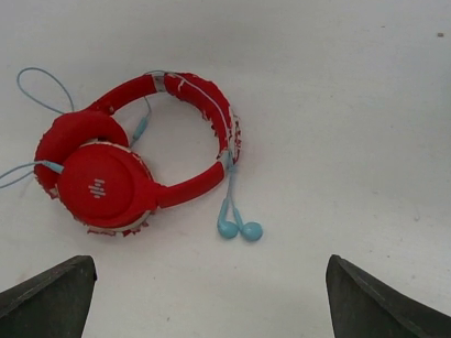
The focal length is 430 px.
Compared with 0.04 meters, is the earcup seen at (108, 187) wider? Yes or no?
yes
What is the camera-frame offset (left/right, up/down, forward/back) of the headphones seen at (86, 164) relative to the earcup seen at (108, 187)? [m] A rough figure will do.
left 0.02 meters / up 0.02 meters / forward 0.00 meters
